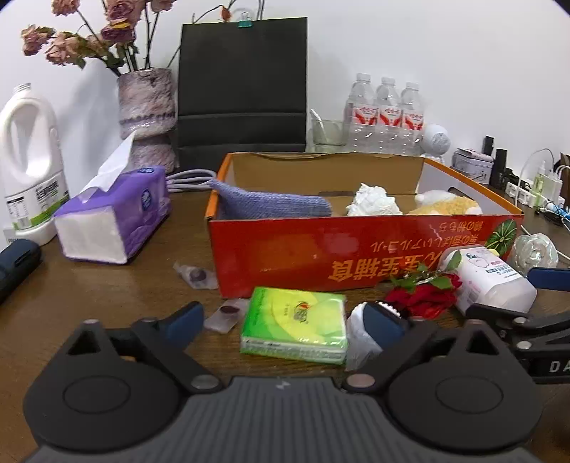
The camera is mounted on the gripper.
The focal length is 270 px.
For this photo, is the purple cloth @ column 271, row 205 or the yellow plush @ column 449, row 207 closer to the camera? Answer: Closer: the purple cloth
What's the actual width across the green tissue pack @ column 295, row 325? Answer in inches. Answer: 2.6 in, roughly.
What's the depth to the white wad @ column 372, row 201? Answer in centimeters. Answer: It's about 31.9 cm away.
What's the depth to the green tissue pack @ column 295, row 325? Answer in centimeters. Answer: Estimated at 16.0 cm.
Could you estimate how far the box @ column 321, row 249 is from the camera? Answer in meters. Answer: 0.189 m or so.
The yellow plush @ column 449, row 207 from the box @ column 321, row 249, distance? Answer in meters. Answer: Approximately 0.152 m.
